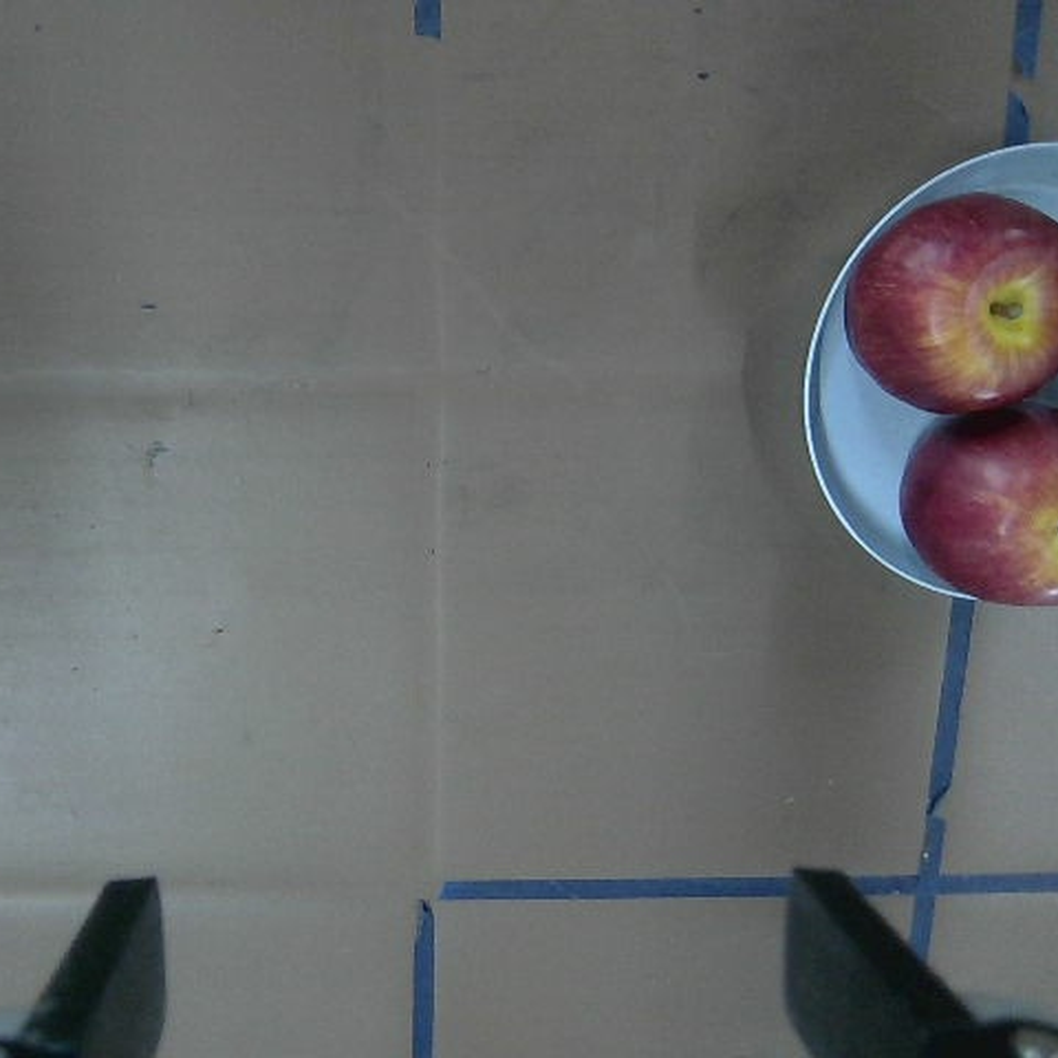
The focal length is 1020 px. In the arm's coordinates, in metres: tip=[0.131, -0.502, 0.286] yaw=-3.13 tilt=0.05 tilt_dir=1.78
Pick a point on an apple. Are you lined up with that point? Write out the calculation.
Apple: pixel (968, 303)
Spot straight below the gripper: (418, 562)
Error right in the image ≈ 0.190 m
Error up in the image ≈ 0.102 m
Image right, in the arm's axes = (cos(yaw), sin(yaw)) = (cos(-3.13), sin(-3.13)) = (-1.000, -0.012)
Image up, in the arm's axes = (-sin(yaw), cos(yaw)) = (0.012, -1.000)
Move = error right × image right + error up × image up = 0.190 × (-1.000, -0.012) + 0.102 × (0.012, -1.000) = (-0.189, -0.104) m
Goal = tip + move = (0.131, -0.502) + (-0.189, -0.104) = (-0.058, -0.606) m
Distance to move = √((-0.189)² + (-0.104)²) = 0.216 m
Lined up (within 0.02 m)? 0.216 ≥ 0.02, so no
